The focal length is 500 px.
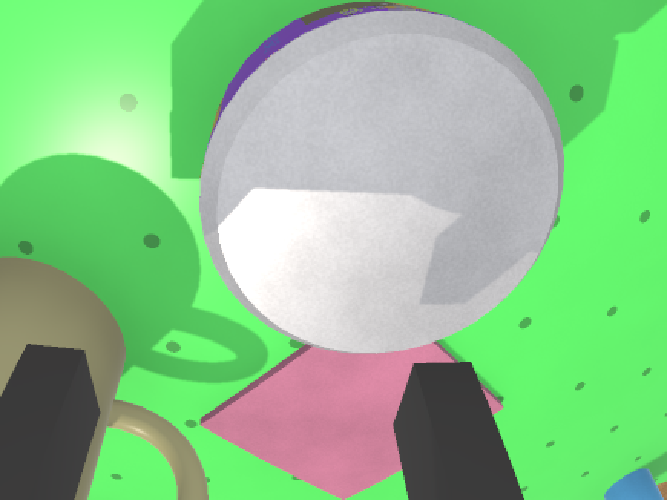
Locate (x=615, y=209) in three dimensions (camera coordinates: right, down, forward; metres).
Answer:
(0.099, -0.013, 0.157)

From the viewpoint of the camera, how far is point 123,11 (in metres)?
0.106

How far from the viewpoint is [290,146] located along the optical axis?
95mm

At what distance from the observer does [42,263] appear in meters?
0.139

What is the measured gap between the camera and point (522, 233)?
11.3 centimetres

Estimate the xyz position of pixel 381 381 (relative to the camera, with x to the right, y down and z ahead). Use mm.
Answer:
(18, 47, 178)

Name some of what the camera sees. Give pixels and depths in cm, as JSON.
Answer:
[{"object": "tile", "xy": [327, 414], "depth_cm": 18.4}, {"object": "can", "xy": [379, 177], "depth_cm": 10.1}]

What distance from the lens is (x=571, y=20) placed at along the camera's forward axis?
121mm

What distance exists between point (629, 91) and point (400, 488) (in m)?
0.197

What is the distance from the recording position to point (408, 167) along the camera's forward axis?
0.100 m

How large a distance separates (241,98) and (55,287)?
0.292ft

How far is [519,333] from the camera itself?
18.0 cm

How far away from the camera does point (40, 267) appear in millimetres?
137
